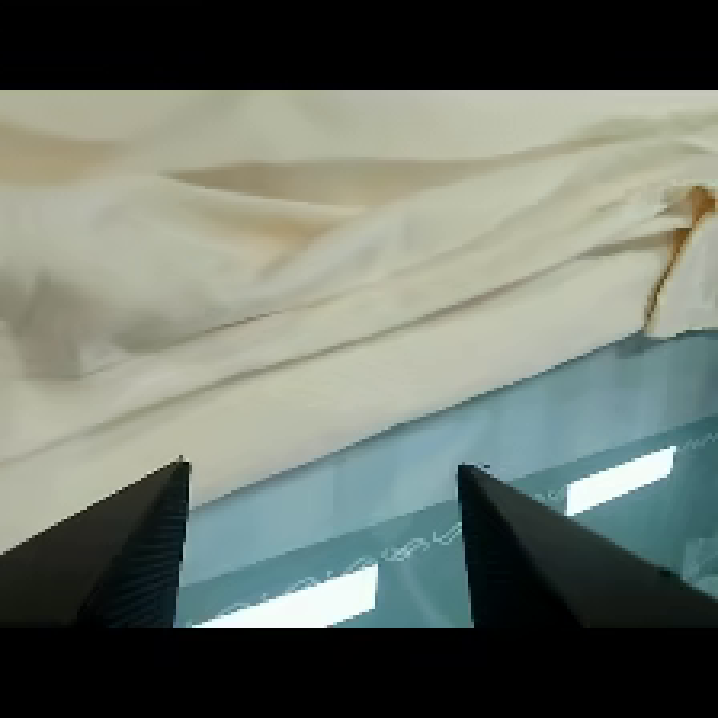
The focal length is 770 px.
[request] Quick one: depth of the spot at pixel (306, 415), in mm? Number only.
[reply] 306
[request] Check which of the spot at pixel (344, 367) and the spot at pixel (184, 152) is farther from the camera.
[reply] spot at pixel (344, 367)
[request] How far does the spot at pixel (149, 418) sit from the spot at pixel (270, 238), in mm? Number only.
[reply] 77
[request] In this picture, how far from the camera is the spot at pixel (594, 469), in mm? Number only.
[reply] 485
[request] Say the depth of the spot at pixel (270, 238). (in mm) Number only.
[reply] 278
